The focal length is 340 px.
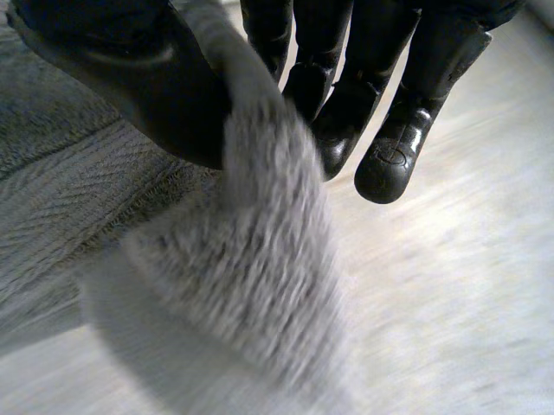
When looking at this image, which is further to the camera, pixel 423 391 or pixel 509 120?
pixel 509 120

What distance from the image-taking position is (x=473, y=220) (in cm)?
76.5

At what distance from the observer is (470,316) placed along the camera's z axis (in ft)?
2.21

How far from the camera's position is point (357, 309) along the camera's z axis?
0.64 metres

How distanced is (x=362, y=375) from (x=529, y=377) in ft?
1.13

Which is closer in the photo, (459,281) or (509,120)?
(459,281)

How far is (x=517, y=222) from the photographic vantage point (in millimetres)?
787

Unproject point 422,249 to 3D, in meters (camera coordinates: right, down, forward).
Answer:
(0.312, 0.094, 0.712)

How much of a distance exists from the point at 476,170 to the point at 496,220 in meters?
0.13

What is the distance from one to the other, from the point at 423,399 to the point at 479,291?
25.1 centimetres

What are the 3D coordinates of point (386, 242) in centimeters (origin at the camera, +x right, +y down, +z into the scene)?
(23.2, 7.8, 70.3)

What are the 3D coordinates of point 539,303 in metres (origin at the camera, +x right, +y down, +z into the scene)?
(0.564, 0.211, 0.716)

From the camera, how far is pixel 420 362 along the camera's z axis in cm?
61.8

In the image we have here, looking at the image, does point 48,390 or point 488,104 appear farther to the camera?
point 488,104

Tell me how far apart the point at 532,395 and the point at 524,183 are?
0.48m

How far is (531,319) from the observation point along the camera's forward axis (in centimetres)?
69.8

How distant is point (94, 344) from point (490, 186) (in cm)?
88.8

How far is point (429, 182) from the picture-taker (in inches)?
30.92

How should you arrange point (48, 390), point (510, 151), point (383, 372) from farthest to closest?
point (510, 151) → point (383, 372) → point (48, 390)

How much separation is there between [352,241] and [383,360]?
22.3 cm

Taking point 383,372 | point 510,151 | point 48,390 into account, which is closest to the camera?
point 48,390

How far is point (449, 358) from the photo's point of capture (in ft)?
2.07

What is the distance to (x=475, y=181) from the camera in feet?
2.66
